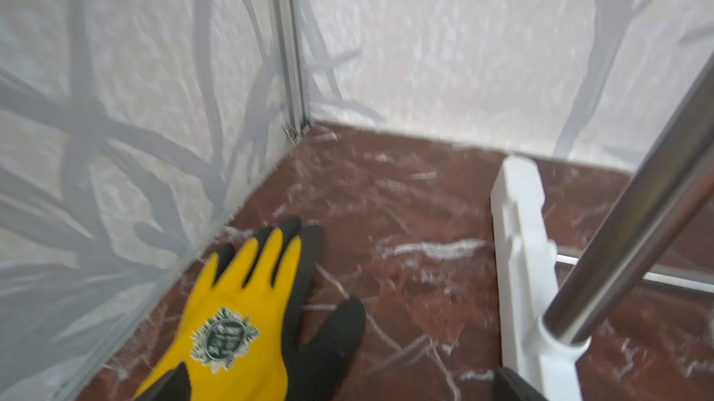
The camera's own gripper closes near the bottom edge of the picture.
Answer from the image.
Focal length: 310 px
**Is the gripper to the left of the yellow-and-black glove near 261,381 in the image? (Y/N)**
N

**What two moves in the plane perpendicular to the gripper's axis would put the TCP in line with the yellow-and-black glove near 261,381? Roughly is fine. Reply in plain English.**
It's 5 cm to the left and 8 cm down.

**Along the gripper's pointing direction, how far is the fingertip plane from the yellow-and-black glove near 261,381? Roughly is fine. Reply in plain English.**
Close to 6 cm.

